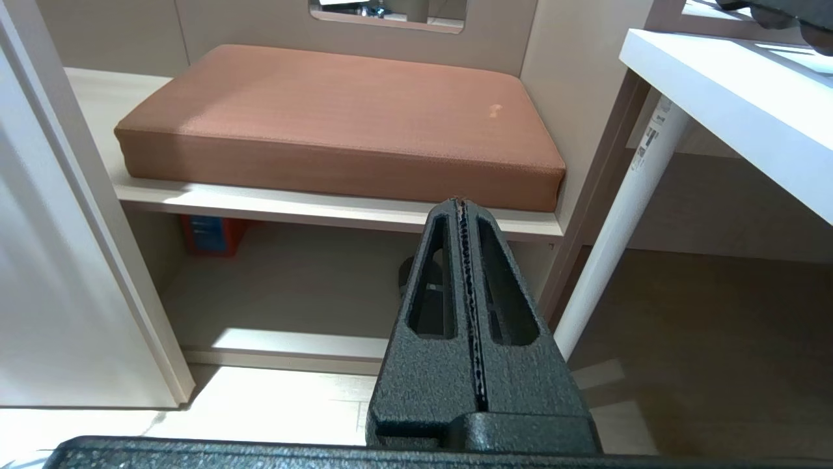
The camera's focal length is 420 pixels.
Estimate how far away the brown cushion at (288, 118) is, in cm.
65.5
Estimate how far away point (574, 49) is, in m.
0.634
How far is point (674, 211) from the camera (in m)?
1.196
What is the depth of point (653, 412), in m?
0.862
